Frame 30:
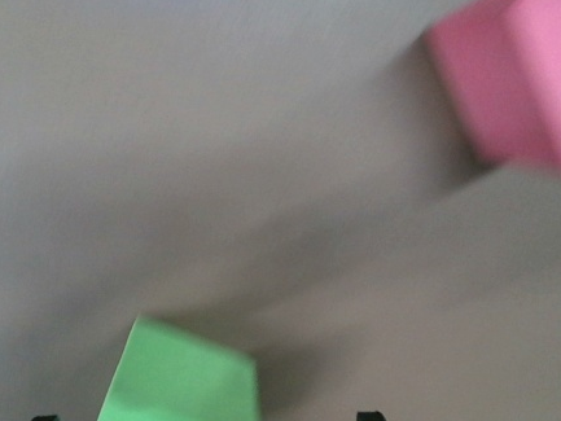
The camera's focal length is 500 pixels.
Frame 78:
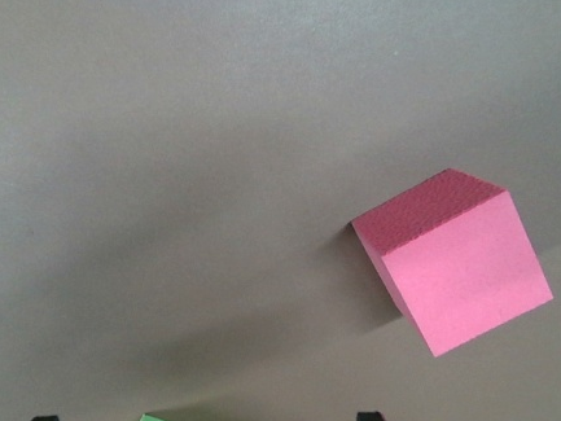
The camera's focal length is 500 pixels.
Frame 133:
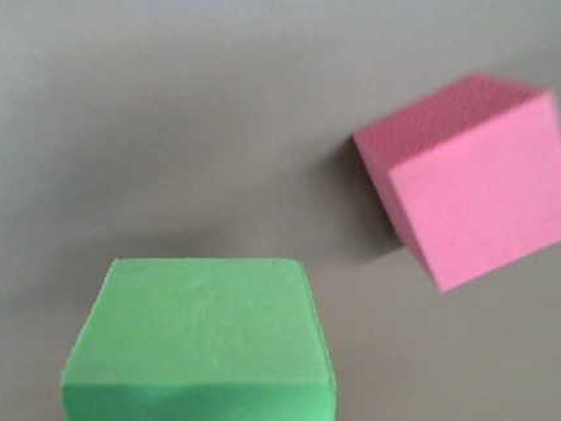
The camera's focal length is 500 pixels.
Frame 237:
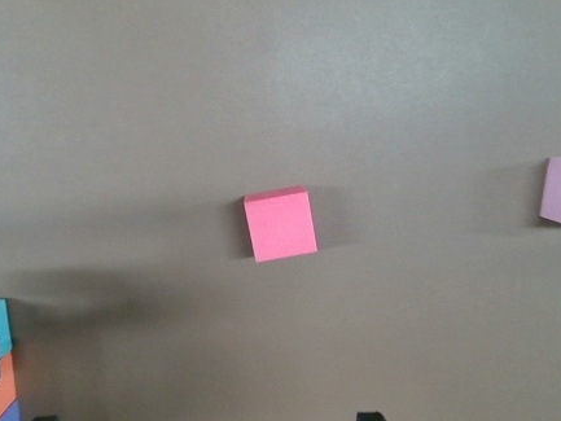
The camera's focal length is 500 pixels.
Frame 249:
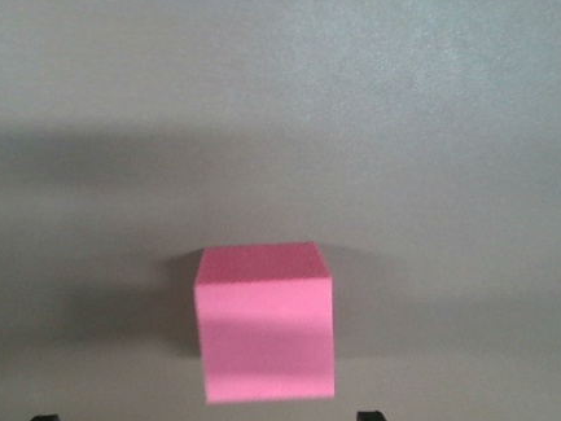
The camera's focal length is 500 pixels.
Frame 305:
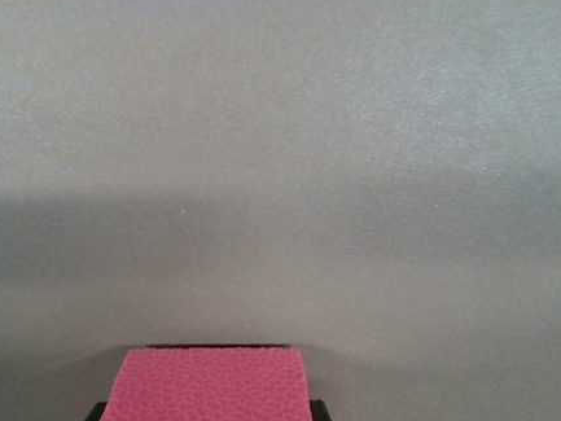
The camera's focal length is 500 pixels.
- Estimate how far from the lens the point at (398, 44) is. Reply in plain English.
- 17.6 cm from the camera.
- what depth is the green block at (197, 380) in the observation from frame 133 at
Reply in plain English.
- I'd estimate 9.9 cm.
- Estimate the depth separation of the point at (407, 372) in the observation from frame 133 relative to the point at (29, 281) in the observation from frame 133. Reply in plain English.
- Looks like 4.1 cm.
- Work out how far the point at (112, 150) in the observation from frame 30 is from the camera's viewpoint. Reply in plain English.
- The point at (112, 150) in the observation from frame 30 sits about 20.3 cm away.
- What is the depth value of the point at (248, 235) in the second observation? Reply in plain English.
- Roughly 27.5 cm from the viewpoint.
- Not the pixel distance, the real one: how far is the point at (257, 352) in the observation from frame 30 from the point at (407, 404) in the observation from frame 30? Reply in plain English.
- It's about 8.1 cm.
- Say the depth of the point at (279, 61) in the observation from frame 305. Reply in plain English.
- Looks like 17.4 cm.
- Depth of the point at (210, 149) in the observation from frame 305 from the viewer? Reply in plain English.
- Looks like 17.6 cm.
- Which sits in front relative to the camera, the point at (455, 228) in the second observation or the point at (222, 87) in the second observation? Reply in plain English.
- the point at (455, 228) in the second observation
